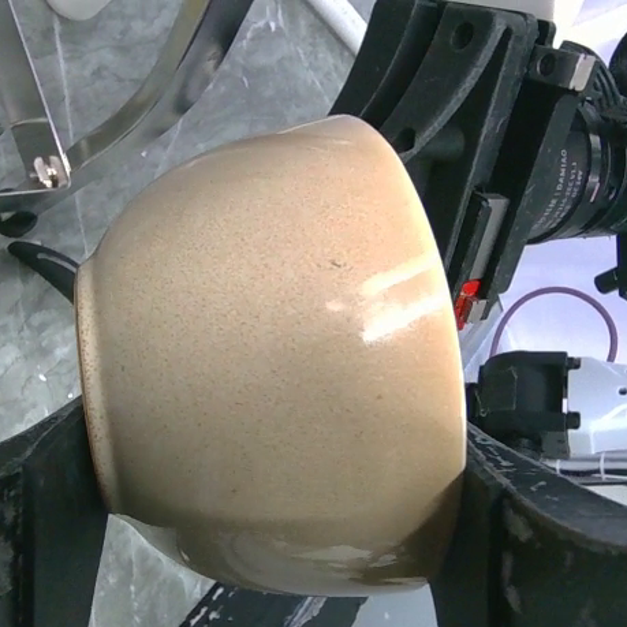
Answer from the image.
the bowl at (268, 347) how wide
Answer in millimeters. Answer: Approximately 62 mm.
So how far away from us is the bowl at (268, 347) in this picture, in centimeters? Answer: The camera is 9.2 cm from the bowl at (268, 347).
